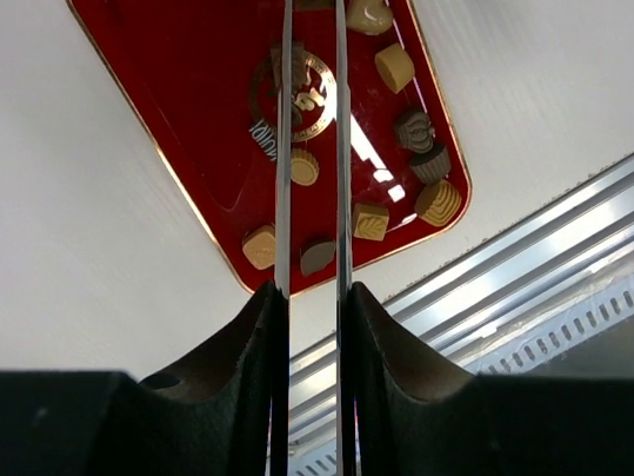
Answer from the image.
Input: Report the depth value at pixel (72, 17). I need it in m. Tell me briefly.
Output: The camera sees pixel (72, 17) at a depth of 0.26 m.
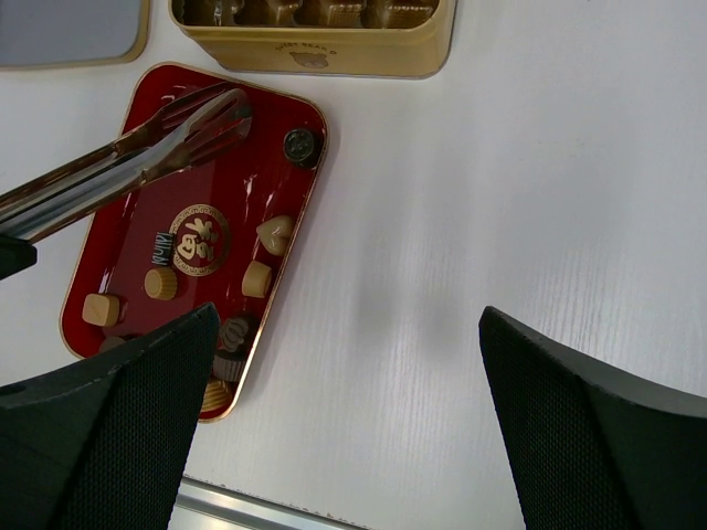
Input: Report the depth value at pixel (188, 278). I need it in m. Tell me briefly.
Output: The camera sees pixel (188, 278) at a depth of 0.33 m.
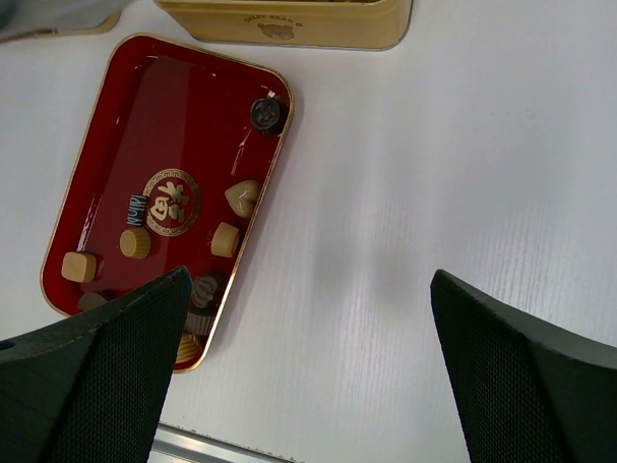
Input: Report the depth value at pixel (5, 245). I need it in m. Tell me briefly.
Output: The camera sees pixel (5, 245) at a depth of 0.38 m.
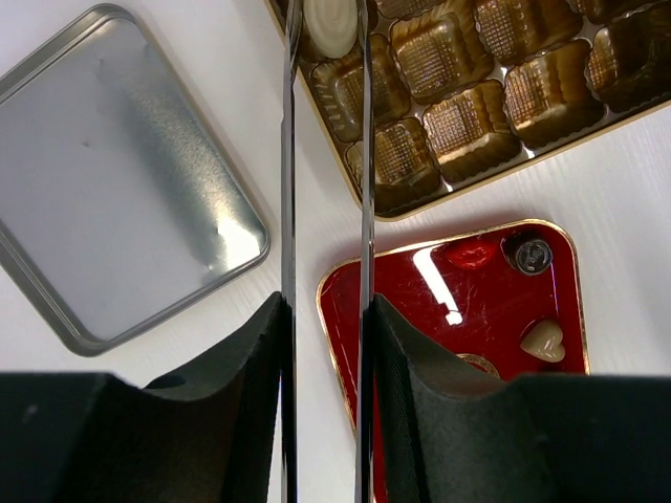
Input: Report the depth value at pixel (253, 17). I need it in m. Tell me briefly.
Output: The camera sees pixel (253, 17) at a depth of 0.25 m.
